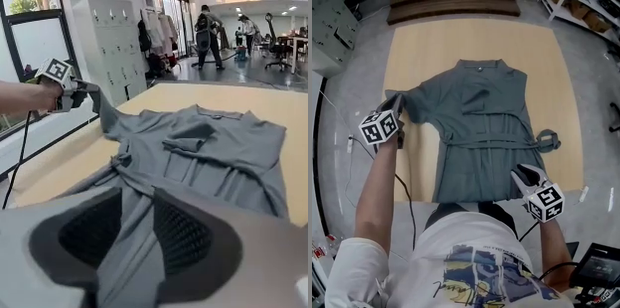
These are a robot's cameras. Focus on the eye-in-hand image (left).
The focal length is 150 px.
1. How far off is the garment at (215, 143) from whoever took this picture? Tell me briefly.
The garment at (215, 143) sits 39.4 cm from the camera.
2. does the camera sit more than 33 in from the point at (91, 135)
no
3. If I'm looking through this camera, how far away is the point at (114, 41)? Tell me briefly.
The point at (114, 41) appears at a camera distance of 168.4 cm.
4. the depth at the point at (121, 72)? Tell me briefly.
The z-distance from the camera to the point at (121, 72) is 199.8 cm.
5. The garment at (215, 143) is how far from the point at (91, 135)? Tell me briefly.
Going straight from the point at (91, 135) to the garment at (215, 143) covers 42.4 cm.
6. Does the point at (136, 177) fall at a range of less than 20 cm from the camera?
no
